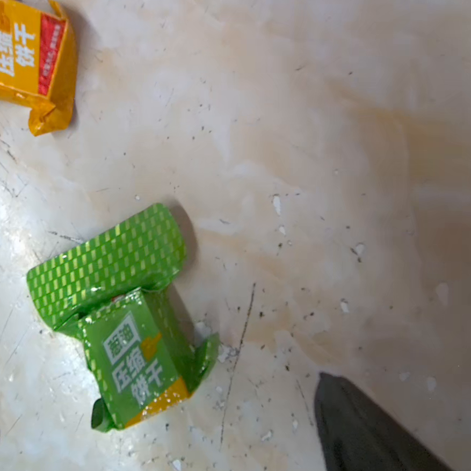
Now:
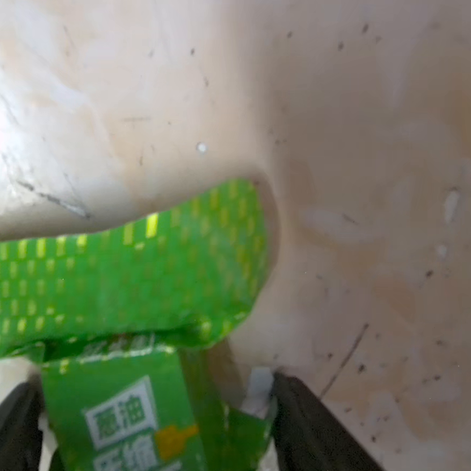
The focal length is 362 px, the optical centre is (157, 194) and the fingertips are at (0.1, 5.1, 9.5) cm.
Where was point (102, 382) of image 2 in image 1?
[109, 321]
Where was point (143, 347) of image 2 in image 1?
[127, 296]
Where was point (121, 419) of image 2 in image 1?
[121, 341]
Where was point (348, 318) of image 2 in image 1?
[242, 280]
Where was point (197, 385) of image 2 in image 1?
[157, 311]
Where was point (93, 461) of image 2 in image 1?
[112, 373]
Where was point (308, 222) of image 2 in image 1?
[203, 226]
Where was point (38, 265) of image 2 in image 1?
[70, 264]
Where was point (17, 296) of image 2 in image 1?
[61, 286]
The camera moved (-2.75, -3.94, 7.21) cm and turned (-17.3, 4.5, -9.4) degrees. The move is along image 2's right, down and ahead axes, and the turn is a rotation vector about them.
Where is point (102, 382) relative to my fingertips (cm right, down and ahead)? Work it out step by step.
Same point in image 1: (109, 321)
Lens distortion: small
With the camera's turn undone = (109, 321) rotated by (17.3, -4.5, 9.4) degrees = (72, 197)
Shift in y = 197 − 382 = -185 px
Pixels from centre = 197 − 194 = 3 px
Depth = (focal length × move down − pixels from centre × move ahead) / shift = (362 × (-3.94) − 3 × 7.21) / (-185) = (-1426.28 − 21.63) / (-185) = -1447.91 / (-185) = 7.8 cm
Right of the camera ≈ -1.2 cm
Down from the camera ≈ 3.8 cm
From the fingertips = (right, down, depth) − fingertips = (-1.2, 3.8, 7.8) − (0.1, 5.1, 9.5) = (-1.3, -1.3, -1.7) cm
Is that point where the fingertips would close? no
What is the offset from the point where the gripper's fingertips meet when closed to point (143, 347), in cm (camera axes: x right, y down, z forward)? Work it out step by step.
Same point in image 1: (127, 296)
Lens distortion: small
With the camera's turn undone = (127, 296) rotated by (17.3, -4.5, 9.4) degrees = (93, 177)
Shift in y = 177 − 347 = -170 px
Pixels from centre = 177 − 194 = -17 px
Depth = (focal length × move down − pixels from centre × move ahead) / shift = (362 × (-3.94) − (-17) × 7.21) / (-170) = (-1426.28 − (-122.57)) / (-170) = -1303.71 / (-170) = 7.7 cm
Right of the camera ≈ -0.3 cm
Down from the camera ≈ 3.0 cm
From the fingertips = (right, down, depth) − fingertips = (-0.3, 3.0, 7.7) − (0.1, 5.1, 9.5) = (-0.4, -2.1, -1.8) cm
Is that point where the fingertips would close? no
